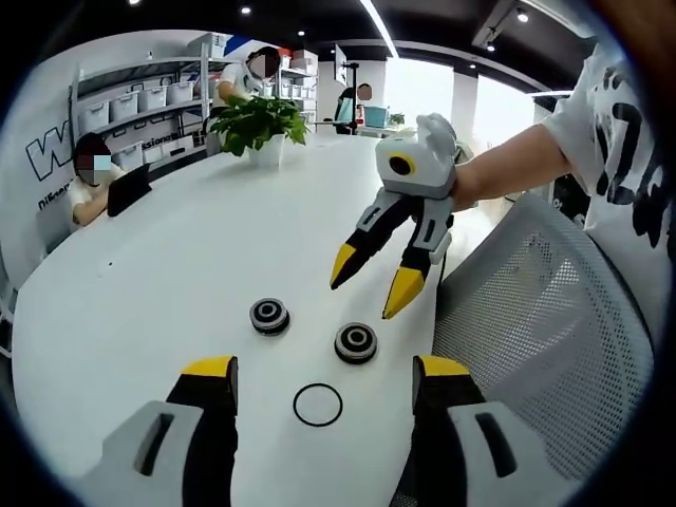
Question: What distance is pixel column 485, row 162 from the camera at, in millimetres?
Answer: Approximately 223 mm.

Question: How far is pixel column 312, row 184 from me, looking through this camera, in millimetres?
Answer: Approximately 613 mm.

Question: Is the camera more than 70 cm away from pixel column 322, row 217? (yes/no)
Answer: no

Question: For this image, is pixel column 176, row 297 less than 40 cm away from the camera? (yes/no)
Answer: yes

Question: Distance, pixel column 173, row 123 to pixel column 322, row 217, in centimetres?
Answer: Estimated: 290.4 cm.

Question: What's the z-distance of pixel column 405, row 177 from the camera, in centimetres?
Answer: I'd estimate 20.4 cm.

